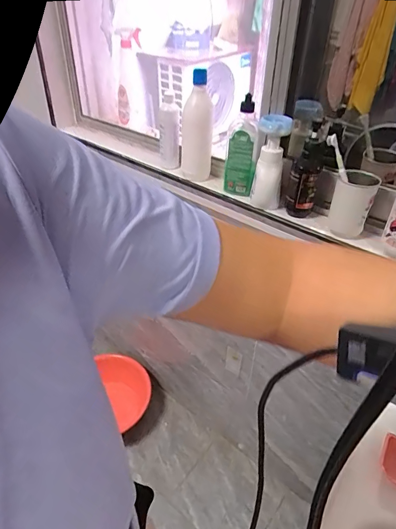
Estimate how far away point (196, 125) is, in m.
0.90
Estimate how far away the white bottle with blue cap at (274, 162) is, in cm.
87.1
